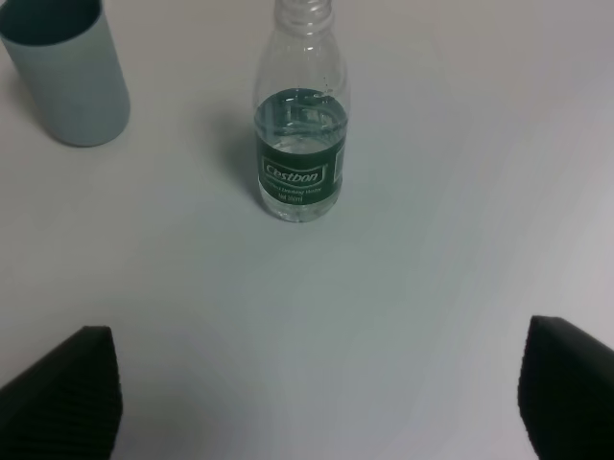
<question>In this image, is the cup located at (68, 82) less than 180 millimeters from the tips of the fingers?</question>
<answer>nope</answer>
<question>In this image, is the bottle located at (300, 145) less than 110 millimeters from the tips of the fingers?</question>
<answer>nope</answer>
